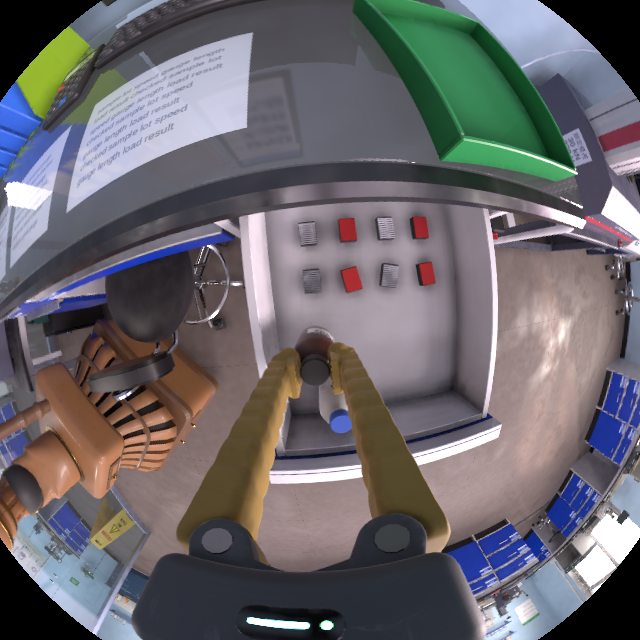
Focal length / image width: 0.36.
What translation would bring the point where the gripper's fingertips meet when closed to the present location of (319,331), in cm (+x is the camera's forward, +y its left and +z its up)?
(5.7, -0.5, 3.2)

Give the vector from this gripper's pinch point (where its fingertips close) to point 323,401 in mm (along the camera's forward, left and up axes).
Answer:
(72, -10, -63)

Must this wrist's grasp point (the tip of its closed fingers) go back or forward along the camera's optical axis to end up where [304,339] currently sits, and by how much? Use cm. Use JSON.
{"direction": "forward", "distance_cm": 2.6}

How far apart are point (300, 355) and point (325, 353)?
2.6cm

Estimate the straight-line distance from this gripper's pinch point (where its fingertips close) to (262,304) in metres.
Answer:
0.107

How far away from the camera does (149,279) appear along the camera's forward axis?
0.472 m

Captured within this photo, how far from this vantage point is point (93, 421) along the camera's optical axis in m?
0.380

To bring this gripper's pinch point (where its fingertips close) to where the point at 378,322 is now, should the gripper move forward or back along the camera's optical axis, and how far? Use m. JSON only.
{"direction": "forward", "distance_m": 0.134}

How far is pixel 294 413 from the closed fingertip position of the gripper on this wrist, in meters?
0.199

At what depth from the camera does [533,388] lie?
1077 millimetres

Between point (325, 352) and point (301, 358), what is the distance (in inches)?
1.02

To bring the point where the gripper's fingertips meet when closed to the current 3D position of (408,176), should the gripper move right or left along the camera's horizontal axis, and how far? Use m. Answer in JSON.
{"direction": "right", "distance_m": 0.060}

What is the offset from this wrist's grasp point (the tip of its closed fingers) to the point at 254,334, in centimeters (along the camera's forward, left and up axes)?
(3.3, 7.1, 2.9)

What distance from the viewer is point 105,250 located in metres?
0.124

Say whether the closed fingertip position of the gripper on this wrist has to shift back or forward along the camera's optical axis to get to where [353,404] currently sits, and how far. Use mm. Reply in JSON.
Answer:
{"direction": "back", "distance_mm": 106}

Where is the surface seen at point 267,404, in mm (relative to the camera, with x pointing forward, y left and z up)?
(129, 31, -50)

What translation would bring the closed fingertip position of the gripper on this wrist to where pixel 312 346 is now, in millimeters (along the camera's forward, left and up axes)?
(14, 3, 18)

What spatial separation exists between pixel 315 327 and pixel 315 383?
10.5cm

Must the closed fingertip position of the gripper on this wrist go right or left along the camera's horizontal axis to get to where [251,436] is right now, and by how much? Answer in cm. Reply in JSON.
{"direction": "left", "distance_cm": 2.7}

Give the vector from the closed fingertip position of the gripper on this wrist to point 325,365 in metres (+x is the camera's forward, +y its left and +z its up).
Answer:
(-0.011, -0.010, 0.003)
